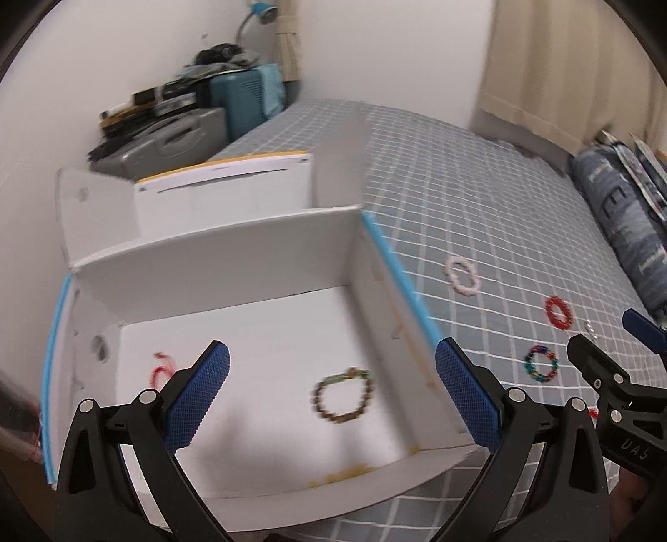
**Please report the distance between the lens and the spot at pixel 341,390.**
24.4 centimeters.

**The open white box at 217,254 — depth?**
23.6 centimeters.

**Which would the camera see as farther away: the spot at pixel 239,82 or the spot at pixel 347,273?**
The spot at pixel 239,82.

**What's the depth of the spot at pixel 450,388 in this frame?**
9.1 centimeters.

